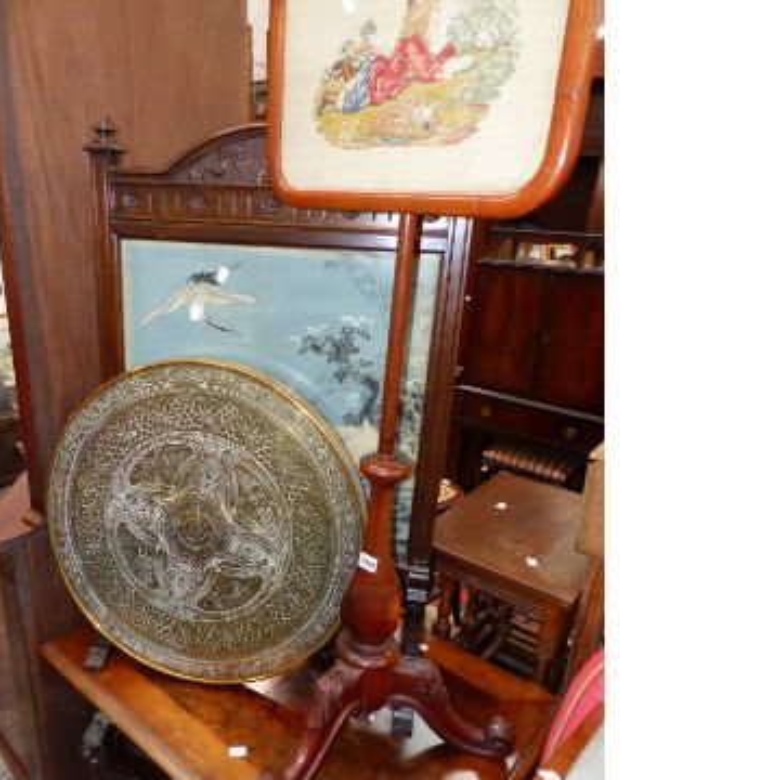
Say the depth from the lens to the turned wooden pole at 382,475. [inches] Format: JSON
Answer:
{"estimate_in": 42.2}
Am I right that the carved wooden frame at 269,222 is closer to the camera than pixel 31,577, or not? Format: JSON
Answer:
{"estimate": true}
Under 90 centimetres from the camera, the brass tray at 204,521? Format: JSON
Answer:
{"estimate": false}
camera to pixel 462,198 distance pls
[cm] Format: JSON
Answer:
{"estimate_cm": 88.4}
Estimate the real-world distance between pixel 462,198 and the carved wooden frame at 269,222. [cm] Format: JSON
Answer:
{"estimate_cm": 47.9}
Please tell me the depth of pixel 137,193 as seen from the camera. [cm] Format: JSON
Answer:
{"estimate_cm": 136.4}
